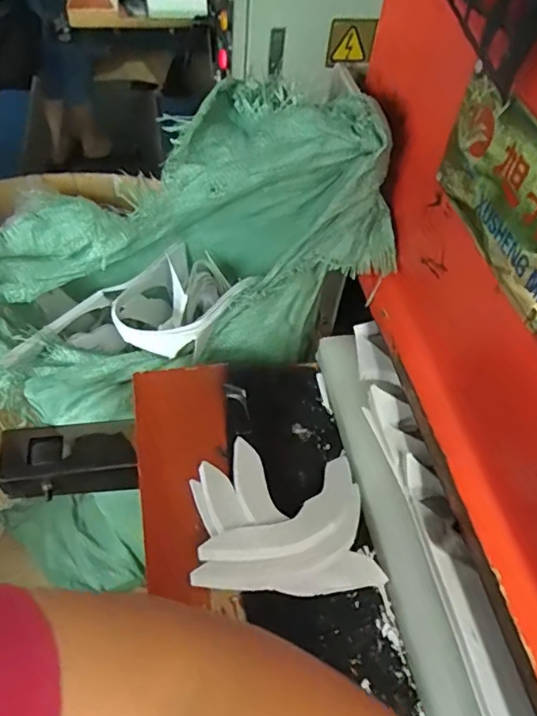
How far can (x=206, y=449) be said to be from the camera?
57.1cm

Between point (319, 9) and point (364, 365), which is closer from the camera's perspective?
point (364, 365)

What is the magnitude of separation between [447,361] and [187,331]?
0.28 meters

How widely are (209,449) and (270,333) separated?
0.586ft

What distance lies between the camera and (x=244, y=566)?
0.47m

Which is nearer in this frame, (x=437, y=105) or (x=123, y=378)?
(x=437, y=105)

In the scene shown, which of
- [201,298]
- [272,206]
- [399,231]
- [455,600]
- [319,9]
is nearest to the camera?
[455,600]

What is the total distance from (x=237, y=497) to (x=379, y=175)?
34.3cm

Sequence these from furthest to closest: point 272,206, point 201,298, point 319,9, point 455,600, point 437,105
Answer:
1. point 319,9
2. point 201,298
3. point 272,206
4. point 437,105
5. point 455,600

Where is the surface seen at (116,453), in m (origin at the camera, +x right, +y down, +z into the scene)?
(-0.164, 0.104, 0.592)

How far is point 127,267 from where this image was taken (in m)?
0.77

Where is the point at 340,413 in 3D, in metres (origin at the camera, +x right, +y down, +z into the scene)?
(0.082, 0.063, 0.626)

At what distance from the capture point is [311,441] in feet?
2.00

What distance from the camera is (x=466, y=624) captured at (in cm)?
46.2

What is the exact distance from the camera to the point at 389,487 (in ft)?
1.81

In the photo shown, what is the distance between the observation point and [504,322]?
1.657ft

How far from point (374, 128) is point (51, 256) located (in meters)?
0.37

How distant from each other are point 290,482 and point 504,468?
0.21m

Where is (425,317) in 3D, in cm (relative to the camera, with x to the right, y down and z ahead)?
(16.4, -4.2, 57.9)

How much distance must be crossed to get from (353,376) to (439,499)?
167 mm

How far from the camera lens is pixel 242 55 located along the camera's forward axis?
3.124 ft

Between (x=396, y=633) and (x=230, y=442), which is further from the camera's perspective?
(x=230, y=442)

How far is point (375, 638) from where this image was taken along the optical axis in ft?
1.59
